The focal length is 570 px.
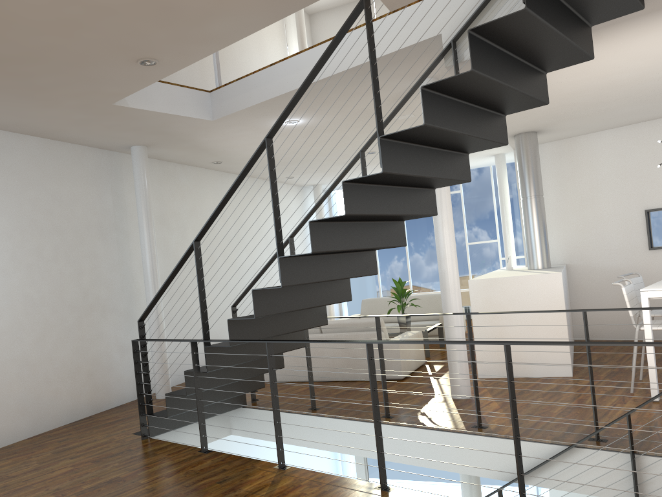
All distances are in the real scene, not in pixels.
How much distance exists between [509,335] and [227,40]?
126 inches

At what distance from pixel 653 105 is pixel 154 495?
503 centimetres

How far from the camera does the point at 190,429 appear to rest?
4628 millimetres

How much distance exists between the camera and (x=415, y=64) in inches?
155

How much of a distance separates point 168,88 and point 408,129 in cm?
264

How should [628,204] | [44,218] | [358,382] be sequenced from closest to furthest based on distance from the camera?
[44,218] → [358,382] → [628,204]

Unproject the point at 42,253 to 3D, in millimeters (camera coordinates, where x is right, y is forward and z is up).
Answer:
(-2371, 4718, 84)

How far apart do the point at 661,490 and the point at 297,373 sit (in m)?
3.34

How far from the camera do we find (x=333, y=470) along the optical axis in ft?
30.0

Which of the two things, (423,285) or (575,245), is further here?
(423,285)

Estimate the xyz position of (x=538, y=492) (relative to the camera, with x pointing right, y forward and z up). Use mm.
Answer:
(1493, 4130, -1650)

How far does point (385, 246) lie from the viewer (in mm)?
3510

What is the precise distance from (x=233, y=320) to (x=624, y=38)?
2.80 meters

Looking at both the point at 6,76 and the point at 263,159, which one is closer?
the point at 6,76

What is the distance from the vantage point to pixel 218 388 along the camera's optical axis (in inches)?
168

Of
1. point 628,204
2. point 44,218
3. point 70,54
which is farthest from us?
point 628,204

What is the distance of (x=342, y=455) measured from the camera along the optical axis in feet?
30.1

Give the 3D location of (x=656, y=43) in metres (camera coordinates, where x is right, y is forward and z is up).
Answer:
(1.93, 3.40, 1.30)

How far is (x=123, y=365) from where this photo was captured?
540cm

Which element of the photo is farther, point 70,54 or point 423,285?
point 423,285

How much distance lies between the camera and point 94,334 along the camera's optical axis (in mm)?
5117

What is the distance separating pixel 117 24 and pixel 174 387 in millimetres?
3982

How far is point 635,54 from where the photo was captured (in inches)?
141
